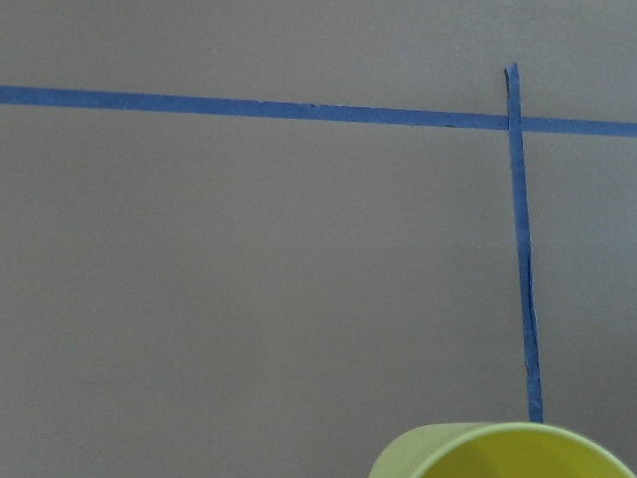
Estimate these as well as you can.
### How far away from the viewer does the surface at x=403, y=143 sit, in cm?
33.3 cm

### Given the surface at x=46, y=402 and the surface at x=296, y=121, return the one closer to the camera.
The surface at x=46, y=402

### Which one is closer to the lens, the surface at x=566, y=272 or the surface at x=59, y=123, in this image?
The surface at x=59, y=123

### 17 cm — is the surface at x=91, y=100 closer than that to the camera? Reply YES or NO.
NO

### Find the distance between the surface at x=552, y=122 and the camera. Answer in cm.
35.6 cm

